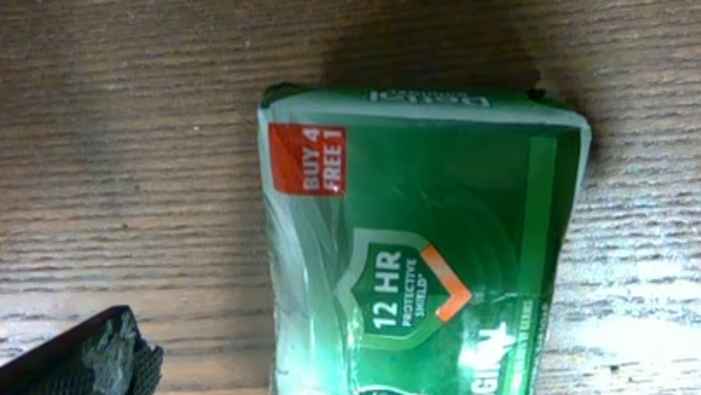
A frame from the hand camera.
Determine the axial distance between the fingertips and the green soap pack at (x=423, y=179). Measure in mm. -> About 7 millimeters, forward only.
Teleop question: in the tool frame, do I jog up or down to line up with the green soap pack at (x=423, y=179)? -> Go up.
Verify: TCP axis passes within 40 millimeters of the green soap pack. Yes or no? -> Yes.
